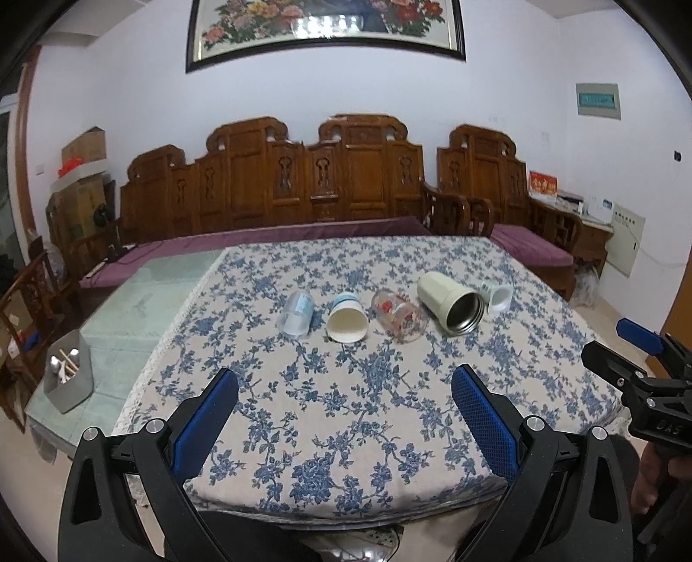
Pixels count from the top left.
Input: Find the cream steel-lined tumbler. Give the pixel, then the depth in metres.
Output: [450, 304], 0.423 m
Input: How far is the surface at [372, 515] from where the picture was taken?
Output: approx. 0.230 m
Input: Can you estimate how far the surface at [352, 72] is from the small white cup @ [498, 295]?
Output: approx. 1.490 m
Input: Which is the more faraway one, the surface at [557, 250] or the surface at [201, 454]?
Output: the surface at [557, 250]
Input: Need depth of the carved wooden sofa @ [346, 182] from the camera.
Output: approx. 1.428 m
Input: Is a white paper cup in the frame? (Y/N)
Output: Y
